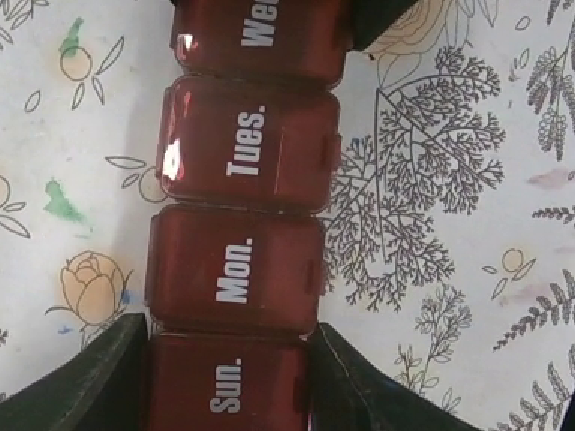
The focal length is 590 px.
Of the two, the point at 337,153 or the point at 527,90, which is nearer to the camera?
the point at 337,153

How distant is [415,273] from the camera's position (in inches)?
6.96

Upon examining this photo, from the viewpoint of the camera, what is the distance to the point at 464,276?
18.2 cm

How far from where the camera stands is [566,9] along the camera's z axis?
193 millimetres

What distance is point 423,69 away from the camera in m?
0.178

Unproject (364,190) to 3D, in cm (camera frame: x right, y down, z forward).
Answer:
(2.2, -0.7, 17.2)

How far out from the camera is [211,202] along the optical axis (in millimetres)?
131

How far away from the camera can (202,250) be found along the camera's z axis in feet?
0.420

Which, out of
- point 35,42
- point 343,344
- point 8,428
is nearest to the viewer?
point 8,428

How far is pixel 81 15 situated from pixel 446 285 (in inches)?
5.00

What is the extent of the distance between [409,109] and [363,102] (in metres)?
0.015

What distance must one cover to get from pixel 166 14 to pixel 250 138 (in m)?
0.050

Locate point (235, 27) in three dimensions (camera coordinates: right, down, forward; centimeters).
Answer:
(-1.1, -4.0, 12.8)

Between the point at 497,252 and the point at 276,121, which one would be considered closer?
the point at 276,121

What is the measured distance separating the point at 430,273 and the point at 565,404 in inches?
2.60

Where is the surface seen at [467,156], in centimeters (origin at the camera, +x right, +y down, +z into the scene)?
(5.3, -1.7, 18.2)

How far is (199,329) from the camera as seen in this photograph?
130 mm

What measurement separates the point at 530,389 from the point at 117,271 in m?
0.134

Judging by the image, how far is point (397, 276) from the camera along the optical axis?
17.5 centimetres

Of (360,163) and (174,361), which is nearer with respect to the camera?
(174,361)

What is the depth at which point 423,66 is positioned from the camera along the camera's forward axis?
178 millimetres

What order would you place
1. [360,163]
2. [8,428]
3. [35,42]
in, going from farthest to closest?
[360,163] → [35,42] → [8,428]
